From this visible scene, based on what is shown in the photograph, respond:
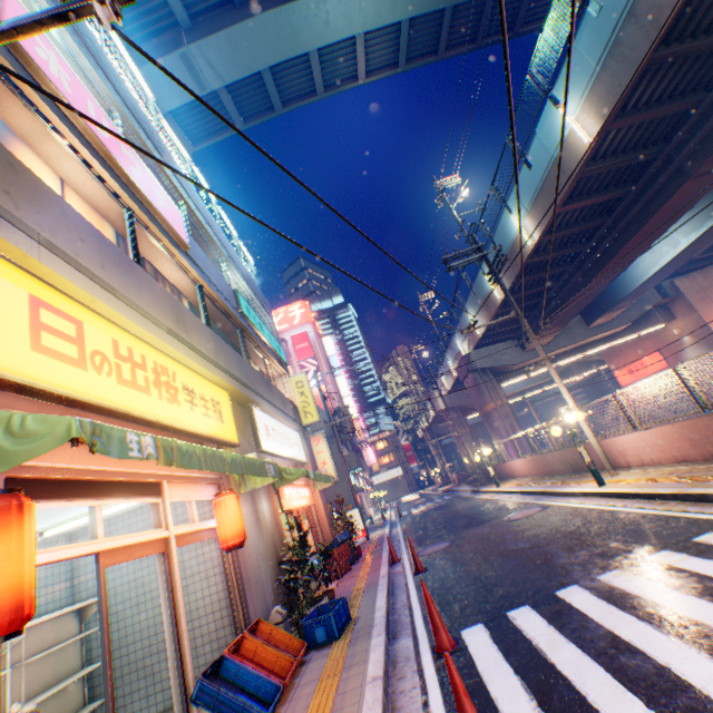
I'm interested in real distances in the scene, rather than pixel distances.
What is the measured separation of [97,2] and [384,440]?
74412mm

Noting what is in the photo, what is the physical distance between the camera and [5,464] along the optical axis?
2.59m

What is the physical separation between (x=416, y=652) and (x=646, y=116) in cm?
1507

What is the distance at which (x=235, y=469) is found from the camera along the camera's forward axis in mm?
5188

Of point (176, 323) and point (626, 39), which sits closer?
point (176, 323)

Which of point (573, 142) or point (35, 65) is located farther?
point (573, 142)

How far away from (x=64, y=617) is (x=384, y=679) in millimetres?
5603

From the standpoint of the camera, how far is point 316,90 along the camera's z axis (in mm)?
21625

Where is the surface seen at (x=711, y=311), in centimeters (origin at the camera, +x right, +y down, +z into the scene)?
(2670, -340, 2683)

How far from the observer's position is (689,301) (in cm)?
2727

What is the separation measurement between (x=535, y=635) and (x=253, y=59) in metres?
23.9

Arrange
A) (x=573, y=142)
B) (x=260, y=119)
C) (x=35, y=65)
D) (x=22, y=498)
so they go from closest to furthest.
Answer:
(x=22, y=498), (x=35, y=65), (x=573, y=142), (x=260, y=119)

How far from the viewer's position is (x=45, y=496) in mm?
3371

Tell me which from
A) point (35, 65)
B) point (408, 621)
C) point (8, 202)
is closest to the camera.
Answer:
point (8, 202)

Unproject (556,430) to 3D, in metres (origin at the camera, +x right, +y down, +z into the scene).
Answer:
(6.10, 2.26, 10.87)

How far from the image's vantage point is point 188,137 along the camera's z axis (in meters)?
21.9

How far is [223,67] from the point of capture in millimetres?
17750

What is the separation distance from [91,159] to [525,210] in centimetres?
1548

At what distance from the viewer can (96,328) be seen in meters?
4.63

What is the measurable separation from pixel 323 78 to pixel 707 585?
2659cm

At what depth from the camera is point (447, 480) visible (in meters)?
47.8

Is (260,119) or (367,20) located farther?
(260,119)

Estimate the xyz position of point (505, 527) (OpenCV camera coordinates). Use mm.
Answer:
(4468, 5138, 10711)
